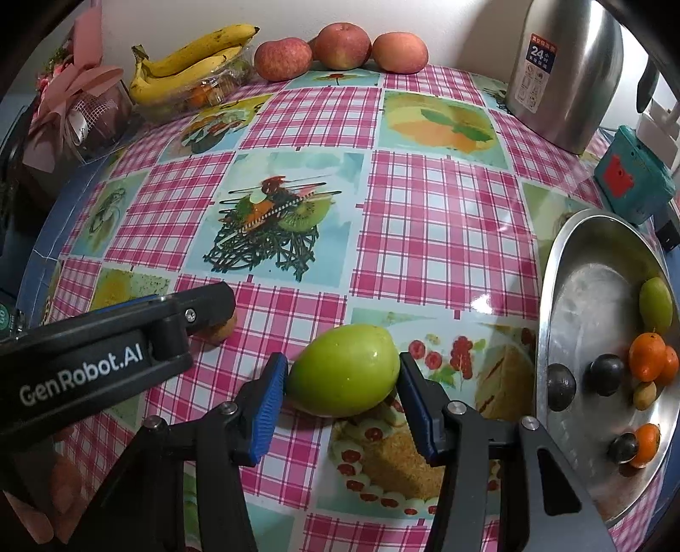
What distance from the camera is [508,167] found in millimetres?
166

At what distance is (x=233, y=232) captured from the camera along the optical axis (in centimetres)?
16.7

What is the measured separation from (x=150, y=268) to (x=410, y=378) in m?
0.196

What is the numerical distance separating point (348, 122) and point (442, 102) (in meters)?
0.113

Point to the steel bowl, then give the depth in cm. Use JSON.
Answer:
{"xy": [553, 272], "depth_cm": 10.0}

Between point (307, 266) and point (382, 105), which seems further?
point (382, 105)

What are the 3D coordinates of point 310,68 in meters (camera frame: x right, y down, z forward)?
(-0.040, -0.319, 0.268)

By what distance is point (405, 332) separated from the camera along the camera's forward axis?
13.1 centimetres

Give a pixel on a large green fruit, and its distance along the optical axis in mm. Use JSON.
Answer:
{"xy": [344, 370], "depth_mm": 94}

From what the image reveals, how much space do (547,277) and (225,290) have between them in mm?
164

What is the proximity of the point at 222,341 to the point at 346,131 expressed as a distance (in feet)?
0.619

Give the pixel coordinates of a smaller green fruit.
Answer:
(655,306)

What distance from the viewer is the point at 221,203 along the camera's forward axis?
7.04 inches

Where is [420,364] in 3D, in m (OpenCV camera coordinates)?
(0.042, 0.037, 0.125)

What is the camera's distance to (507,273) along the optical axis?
0.447ft

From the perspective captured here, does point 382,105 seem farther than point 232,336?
Yes

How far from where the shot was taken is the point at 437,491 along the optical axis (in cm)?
9.9

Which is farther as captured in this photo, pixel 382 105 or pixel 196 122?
pixel 196 122

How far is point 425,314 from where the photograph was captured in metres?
0.133

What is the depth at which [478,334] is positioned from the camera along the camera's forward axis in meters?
0.126
